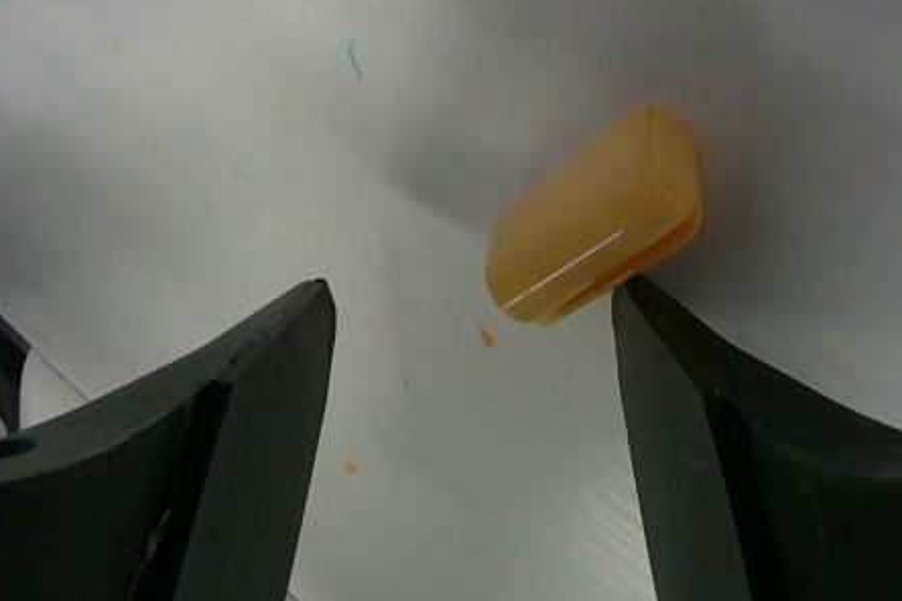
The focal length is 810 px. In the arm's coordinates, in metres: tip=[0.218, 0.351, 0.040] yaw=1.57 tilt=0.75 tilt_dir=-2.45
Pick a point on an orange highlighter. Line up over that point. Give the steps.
Orange highlighter: at (616, 210)
Where the gripper would land: (516, 263)
Gap right in the image ≈ 0.029 m
Gap up in the image ≈ 0.022 m
Image right, in the arm's axes = (cos(yaw), sin(yaw)) = (cos(1.57), sin(1.57)) = (0.001, 1.000)
Image up, in the arm's axes = (-sin(yaw), cos(yaw)) = (-1.000, 0.001)
Move = gap right × image right + gap up × image up = 0.029 × (0.001, 1.000) + 0.022 × (-1.000, 0.001) = (-0.022, 0.029) m
Target = tip + move = (0.218, 0.351) + (-0.022, 0.029) = (0.196, 0.380) m
Distance to move = √((-0.022)² + 0.029²) = 0.036 m
Already lined up (within 0.02 m)? 0.036 ≥ 0.02, so no
